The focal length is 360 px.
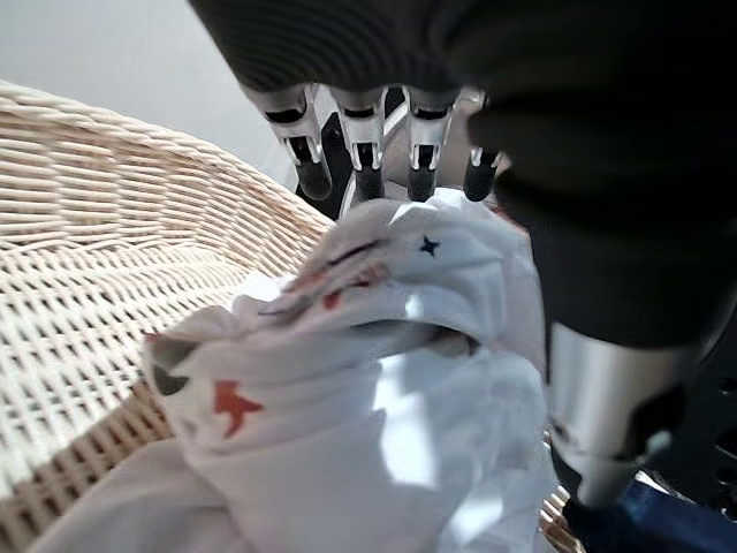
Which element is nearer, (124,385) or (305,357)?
(305,357)

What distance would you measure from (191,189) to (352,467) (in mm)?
210

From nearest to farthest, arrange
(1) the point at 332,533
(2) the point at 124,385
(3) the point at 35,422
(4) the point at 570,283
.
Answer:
(4) the point at 570,283 → (1) the point at 332,533 → (3) the point at 35,422 → (2) the point at 124,385

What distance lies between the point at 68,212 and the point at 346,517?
7.45 inches

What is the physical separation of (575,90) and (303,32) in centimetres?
5.0

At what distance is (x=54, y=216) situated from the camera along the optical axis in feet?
0.551

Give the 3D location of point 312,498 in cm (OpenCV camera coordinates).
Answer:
(-1.5, 4.8, 8.6)

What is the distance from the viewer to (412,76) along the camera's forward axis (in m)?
0.072

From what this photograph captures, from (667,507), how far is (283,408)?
127 mm

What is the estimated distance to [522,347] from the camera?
0.420 ft

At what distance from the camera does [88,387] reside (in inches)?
4.92

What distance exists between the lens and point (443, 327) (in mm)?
110

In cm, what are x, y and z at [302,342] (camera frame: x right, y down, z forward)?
(-2.0, 1.2, 9.4)

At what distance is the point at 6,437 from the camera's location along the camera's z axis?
3.94 inches

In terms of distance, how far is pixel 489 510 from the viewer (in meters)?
0.100

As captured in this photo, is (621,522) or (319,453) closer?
(319,453)

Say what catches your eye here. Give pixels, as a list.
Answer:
- white cloth [380,381]

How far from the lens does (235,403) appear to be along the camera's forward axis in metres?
0.091
